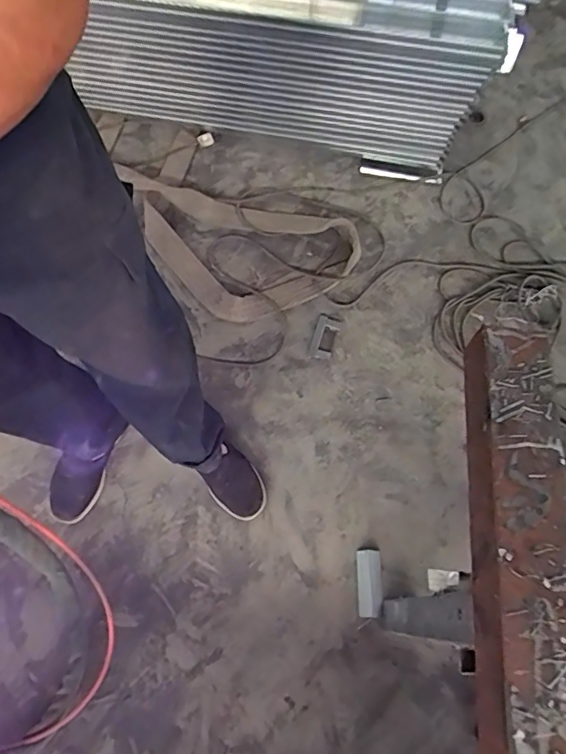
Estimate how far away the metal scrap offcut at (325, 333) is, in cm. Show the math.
Opposite edges: (331, 316), (318, 358)
True size ~ 11.2 cm
Apparent size = sqrt((331 - 318)**2 + (358 - 316)**2) = 44 px
Focal length ~ 540 px
Depth = focal length * true size / apparent size = 540 * 11.2 / 44 = 137.5 cm
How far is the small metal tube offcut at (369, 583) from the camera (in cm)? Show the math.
Opposite edges: (368, 549), (371, 618)
True size ~ 14.6 cm
Apparent size = sqrt((371 - 368)**2 + (618 - 549)**2) = 69 px
Depth = focal length * true size / apparent size = 540 * 14.6 / 69 = 114.3 cm
